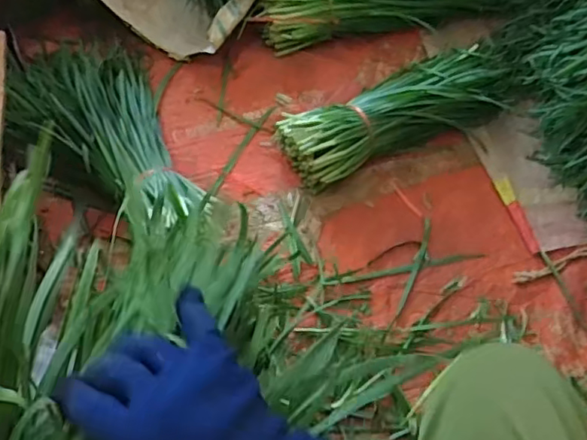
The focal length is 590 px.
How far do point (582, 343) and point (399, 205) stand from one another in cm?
32.0

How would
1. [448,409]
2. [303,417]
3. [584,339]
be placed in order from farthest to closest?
[584,339] > [448,409] > [303,417]

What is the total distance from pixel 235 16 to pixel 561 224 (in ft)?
2.055

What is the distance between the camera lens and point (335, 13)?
41.72 inches

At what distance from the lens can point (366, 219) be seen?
94.6cm

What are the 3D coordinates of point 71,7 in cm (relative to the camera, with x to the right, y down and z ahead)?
(-40.1, -38.5, 104.7)

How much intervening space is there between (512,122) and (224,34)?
1.691ft

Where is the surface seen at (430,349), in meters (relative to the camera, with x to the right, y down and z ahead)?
(0.192, 0.182, 0.851)

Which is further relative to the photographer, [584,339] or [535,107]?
[535,107]

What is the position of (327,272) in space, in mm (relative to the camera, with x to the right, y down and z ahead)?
(52, 80, 913)

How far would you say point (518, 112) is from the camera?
3.394 ft

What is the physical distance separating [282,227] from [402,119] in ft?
0.829

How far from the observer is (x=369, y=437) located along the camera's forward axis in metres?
0.786

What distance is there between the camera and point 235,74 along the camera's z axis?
106.4cm

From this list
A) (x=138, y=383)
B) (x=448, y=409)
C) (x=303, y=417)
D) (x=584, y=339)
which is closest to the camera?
(x=138, y=383)

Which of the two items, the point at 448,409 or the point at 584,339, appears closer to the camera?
the point at 448,409

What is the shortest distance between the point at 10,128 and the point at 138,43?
0.281 meters

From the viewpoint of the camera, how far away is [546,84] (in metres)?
0.997

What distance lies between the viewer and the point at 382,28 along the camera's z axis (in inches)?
42.98

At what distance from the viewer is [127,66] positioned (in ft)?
3.306

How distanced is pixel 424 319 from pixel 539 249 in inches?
8.39

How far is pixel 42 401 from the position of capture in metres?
0.315

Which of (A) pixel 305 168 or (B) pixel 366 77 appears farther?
(B) pixel 366 77
